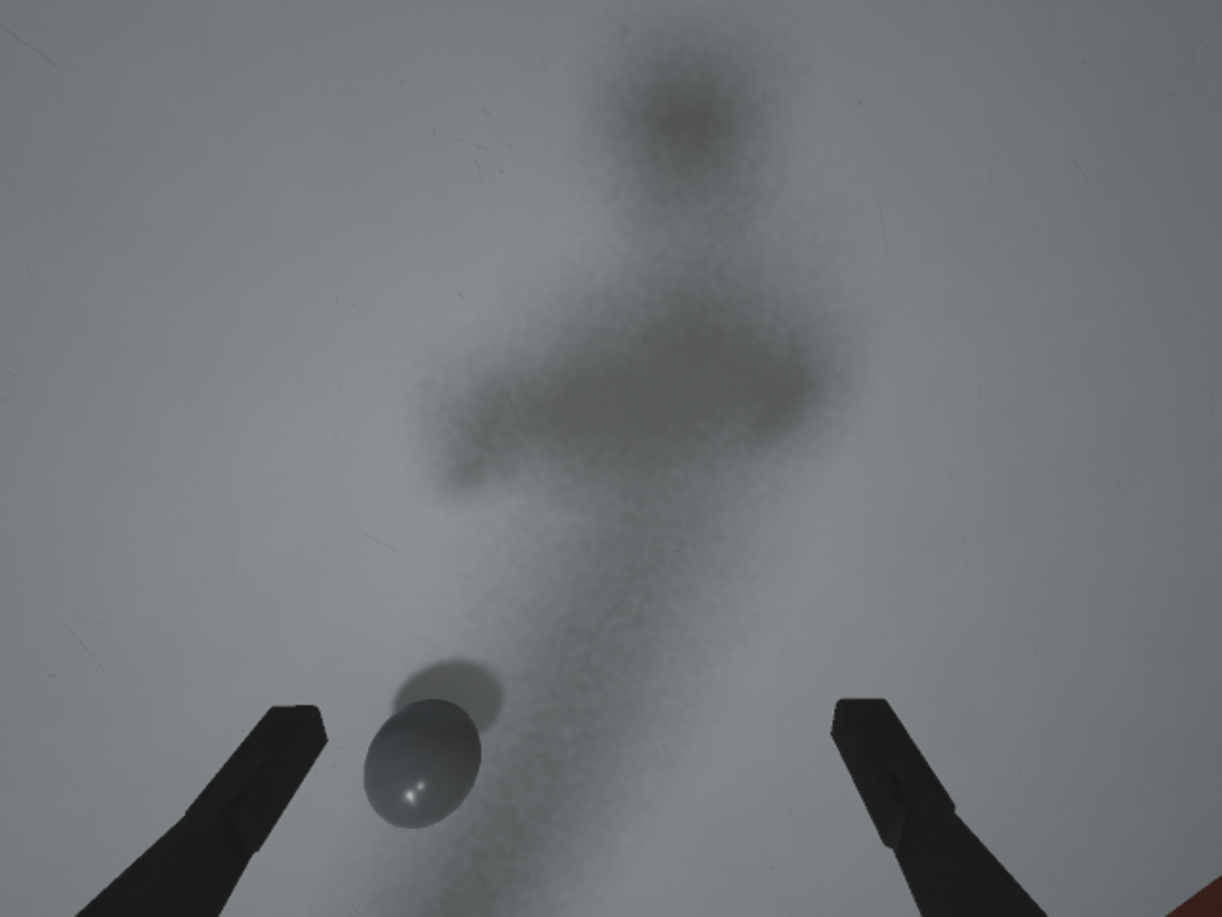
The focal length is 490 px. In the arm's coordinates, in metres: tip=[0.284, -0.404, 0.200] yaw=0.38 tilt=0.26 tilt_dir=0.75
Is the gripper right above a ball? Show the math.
Ball: pixel (422, 763)
Where the gripper would land: (535, 536)
Error right in the image ~ -0.047 m
Error up in the image ~ -0.064 m
Image right, in the arm's axes = (cos(yaw), sin(yaw)) = (cos(0.38), sin(0.38)) = (0.929, 0.371)
Image up, in the arm's axes = (-sin(yaw), cos(yaw)) = (-0.371, 0.929)
Move = error right * image right + error up * image up = -0.047 * (0.929, 0.371) + (-0.064) * (-0.371, 0.929) = (-0.020, -0.077) m
Target = tip + move = (0.284, -0.404) + (-0.020, -0.077) = (0.264, -0.481) m
Distance to move = sqrt((-0.020)**2 + (-0.077)**2) = 0.080 m
Lined up (within 0.02 m)? 0.080 >= 0.02, so no
